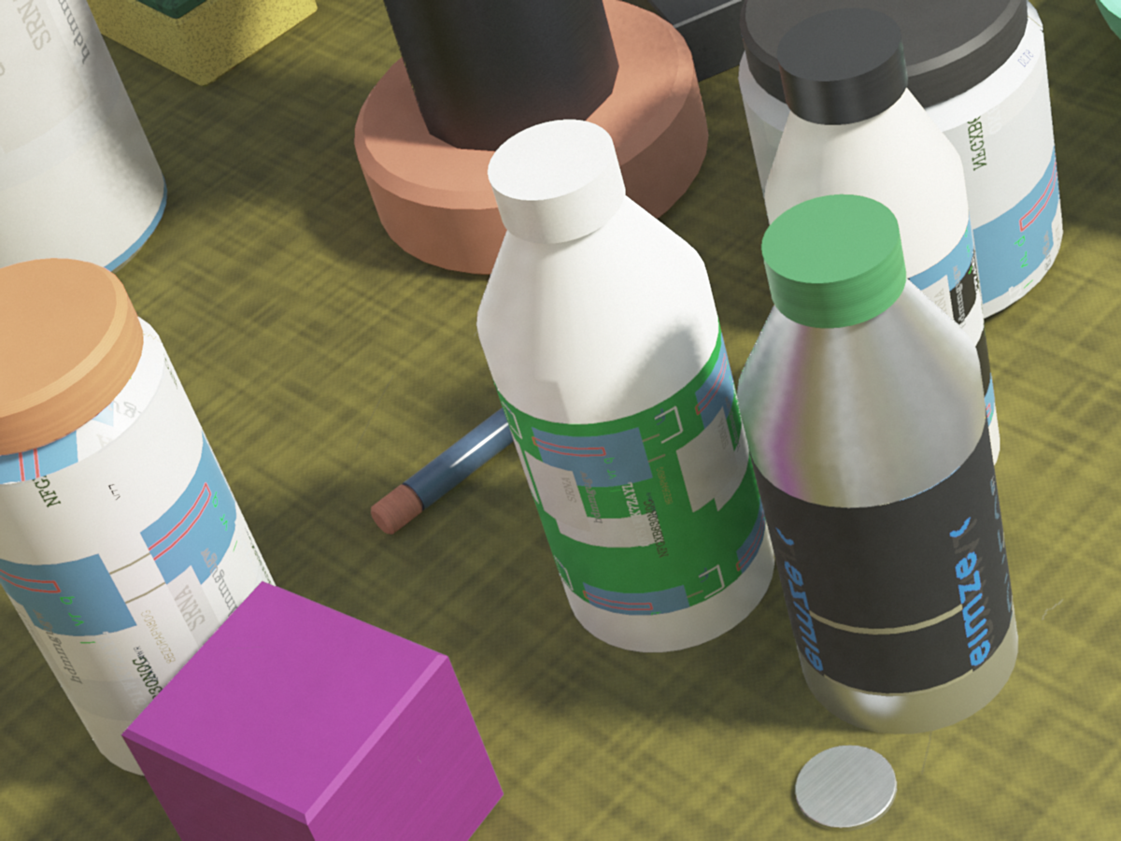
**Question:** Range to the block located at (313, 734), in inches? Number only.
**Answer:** 20.5

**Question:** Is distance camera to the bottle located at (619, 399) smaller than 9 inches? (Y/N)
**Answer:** N

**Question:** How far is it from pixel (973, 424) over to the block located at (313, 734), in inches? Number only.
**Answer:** 6.6

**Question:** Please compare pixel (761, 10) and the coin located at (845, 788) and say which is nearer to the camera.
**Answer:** coin located at (845, 788)

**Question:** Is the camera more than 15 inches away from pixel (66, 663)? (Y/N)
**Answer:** Y

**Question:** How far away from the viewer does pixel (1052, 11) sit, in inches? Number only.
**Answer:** 30.0

